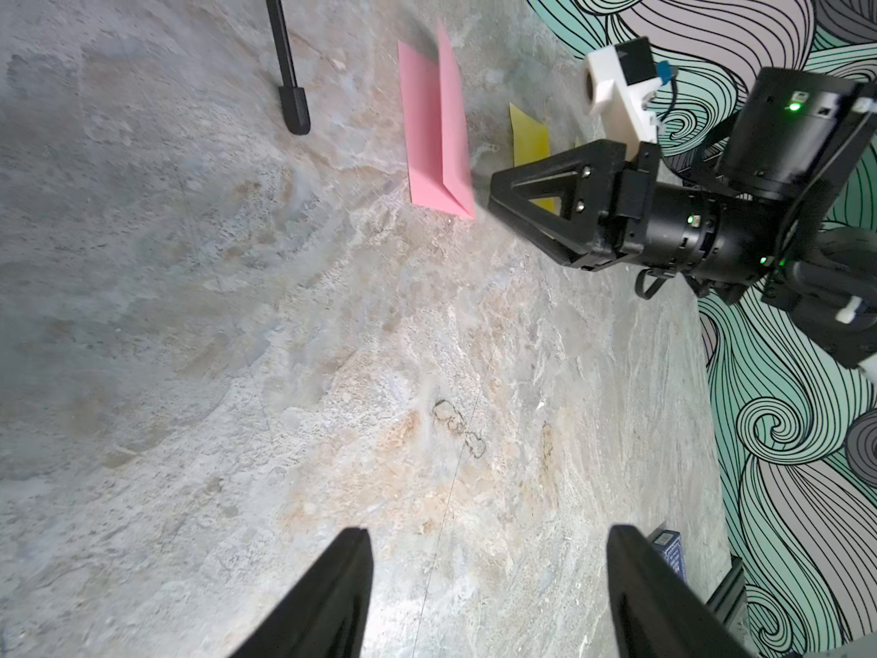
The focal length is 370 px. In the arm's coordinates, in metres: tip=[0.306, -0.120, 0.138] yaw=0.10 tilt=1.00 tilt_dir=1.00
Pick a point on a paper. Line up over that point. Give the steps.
Paper: at (449, 152)
Going straight down, the gripper lands at: (305, 492)
Offset right in the image: about 0.074 m
Offset up in the image: about 0.225 m
Image right, in the arm's axes = (cos(yaw), sin(yaw)) = (cos(0.10), sin(0.10)) = (0.995, 0.100)
Image up, in the arm's axes = (-sin(yaw), cos(yaw)) = (-0.100, 0.995)
Move = offset right * image right + offset up * image up = 0.074 * (0.995, 0.100) + 0.225 * (-0.100, 0.995) = (0.051, 0.231) m
Target = tip + move = (0.306, -0.120) + (0.051, 0.231) = (0.357, 0.111) m
Length of the move = sqrt(0.051^2 + 0.231^2) = 0.237 m
Lined up already (within 0.02 m)? 0.237 >= 0.02, so no
